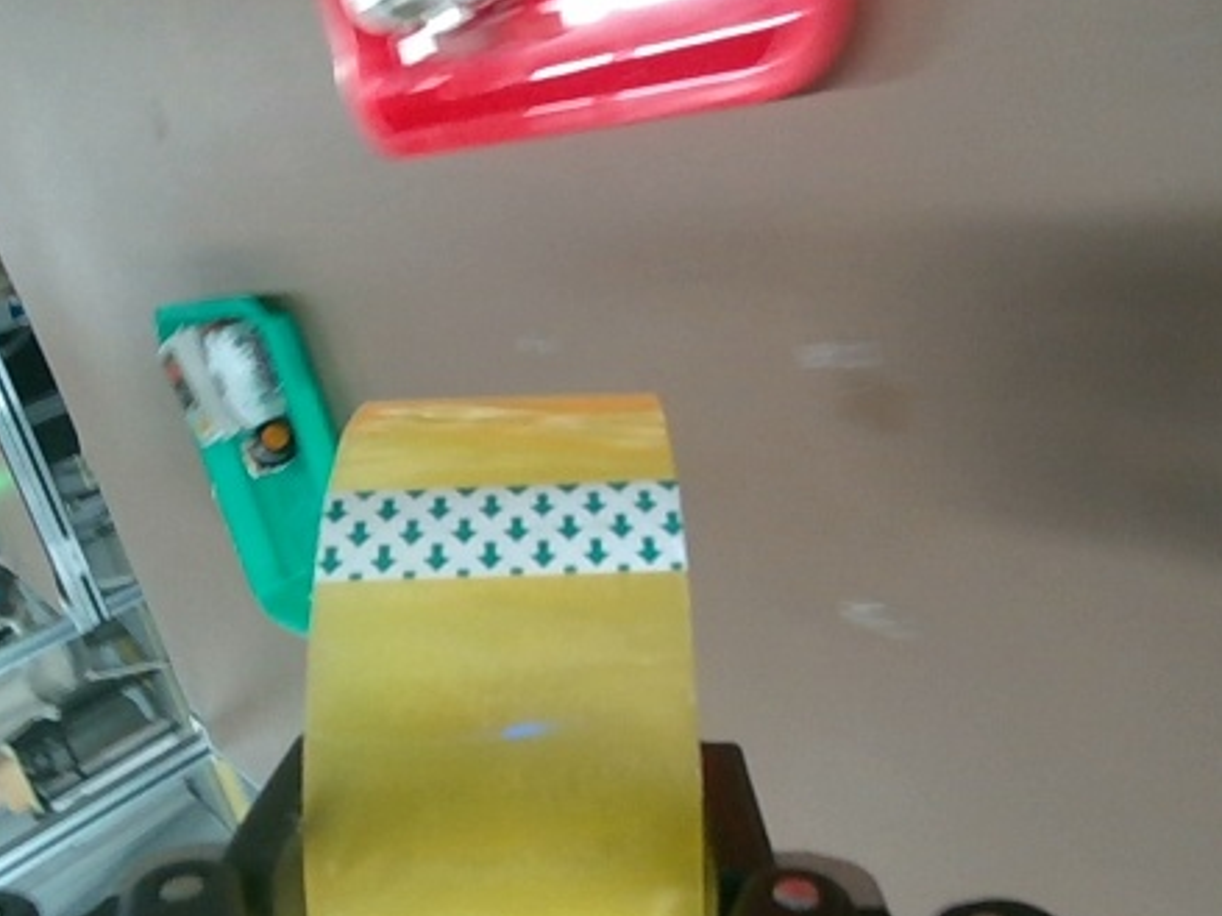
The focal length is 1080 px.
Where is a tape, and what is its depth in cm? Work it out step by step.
Location: (508, 861)
Opposite edges: (307, 742), (694, 730)
Span in pixels = sqrt((694 - 307)**2 + (742 - 730)**2) = 387 px
Real span ~ 5.1 cm
Distance = focal length * real span / span in pixels = 1080 * 5.1 / 387 = 14.2 cm
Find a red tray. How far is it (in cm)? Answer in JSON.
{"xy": [630, 26], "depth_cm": 46.9}
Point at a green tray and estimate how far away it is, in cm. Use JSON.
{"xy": [271, 510], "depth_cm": 101.4}
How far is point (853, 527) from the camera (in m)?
0.49
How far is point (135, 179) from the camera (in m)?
0.99
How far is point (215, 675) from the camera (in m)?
1.50
